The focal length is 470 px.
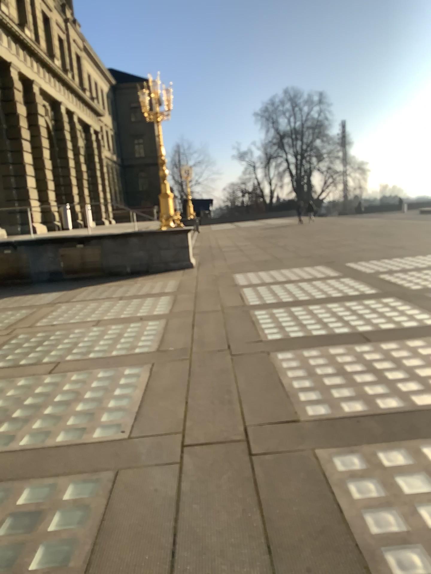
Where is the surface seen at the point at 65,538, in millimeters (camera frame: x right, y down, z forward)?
(-743, 1281, 2330)

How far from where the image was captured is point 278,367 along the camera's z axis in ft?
14.6

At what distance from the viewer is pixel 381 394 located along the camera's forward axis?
143 inches

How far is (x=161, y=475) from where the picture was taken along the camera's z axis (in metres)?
2.80

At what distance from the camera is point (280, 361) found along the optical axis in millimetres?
4625

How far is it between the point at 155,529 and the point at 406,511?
4.08ft

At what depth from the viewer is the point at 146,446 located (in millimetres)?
3176

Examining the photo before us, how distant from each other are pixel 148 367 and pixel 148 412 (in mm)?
1102

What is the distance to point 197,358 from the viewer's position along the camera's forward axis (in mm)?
4945

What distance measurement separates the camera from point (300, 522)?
2.29 meters

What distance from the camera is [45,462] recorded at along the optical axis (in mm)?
3051

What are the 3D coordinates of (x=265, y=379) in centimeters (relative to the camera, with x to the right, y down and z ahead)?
(45, 89, 422)

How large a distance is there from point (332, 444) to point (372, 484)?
477mm

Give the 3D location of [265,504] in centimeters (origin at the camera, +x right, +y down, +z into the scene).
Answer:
(26, 117, 245)

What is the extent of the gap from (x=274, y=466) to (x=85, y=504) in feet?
3.58

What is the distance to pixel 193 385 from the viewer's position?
423 centimetres
